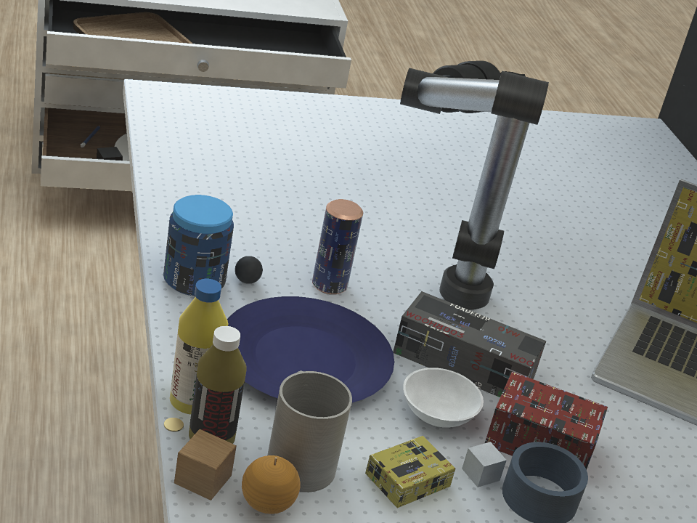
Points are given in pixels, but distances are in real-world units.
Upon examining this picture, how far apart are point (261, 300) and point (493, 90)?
1.396 feet

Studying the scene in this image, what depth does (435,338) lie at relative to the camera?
1.609 metres

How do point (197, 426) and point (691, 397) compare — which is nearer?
point (197, 426)

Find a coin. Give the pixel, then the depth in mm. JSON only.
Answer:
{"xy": [173, 424], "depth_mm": 1449}

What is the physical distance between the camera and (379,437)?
4.913ft

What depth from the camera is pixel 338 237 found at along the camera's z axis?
1685mm

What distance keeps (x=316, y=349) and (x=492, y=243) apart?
0.305 m

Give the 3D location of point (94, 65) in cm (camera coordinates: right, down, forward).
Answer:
(-57.2, -44.1, 271.7)

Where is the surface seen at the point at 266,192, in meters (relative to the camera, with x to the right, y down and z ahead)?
(-0.133, -0.111, 1.952)

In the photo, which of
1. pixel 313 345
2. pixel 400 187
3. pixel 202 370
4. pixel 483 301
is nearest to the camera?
pixel 202 370

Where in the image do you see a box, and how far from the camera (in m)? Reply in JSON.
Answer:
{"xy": [409, 471], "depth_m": 1.409}

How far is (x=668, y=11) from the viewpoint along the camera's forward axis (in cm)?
500.5

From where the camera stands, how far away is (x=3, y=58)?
3564 mm

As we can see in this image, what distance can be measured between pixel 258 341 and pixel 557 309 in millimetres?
480

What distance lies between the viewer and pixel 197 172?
1968mm

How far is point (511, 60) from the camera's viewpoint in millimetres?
4247

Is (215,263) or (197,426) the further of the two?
(215,263)

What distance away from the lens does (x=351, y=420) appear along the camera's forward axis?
4.970 ft

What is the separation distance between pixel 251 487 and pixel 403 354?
1.262 ft
